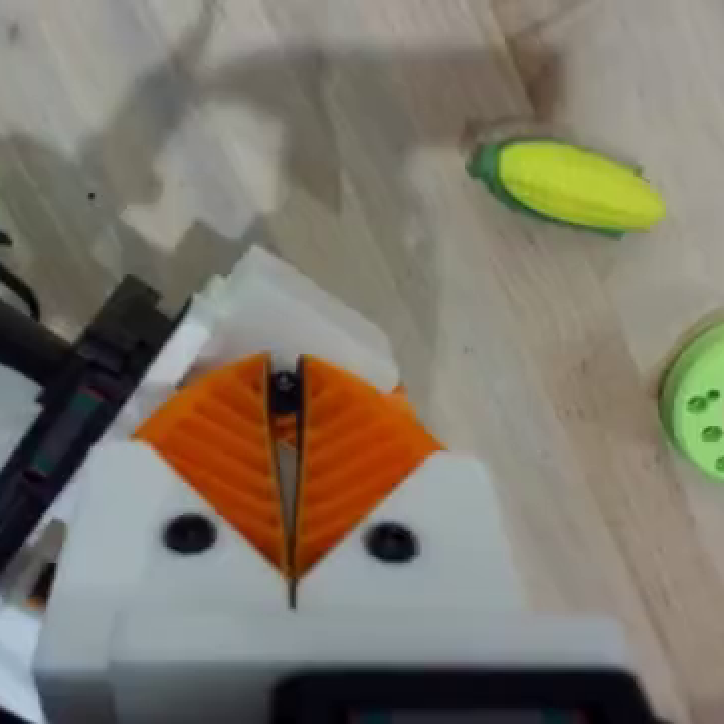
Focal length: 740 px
the toy corn cob @ x=570, y=182 physical width: 4 cm
the toy corn cob @ x=570, y=182 camera depth: 33 cm
real length of the toy corn cob @ x=570, y=182: 9 cm
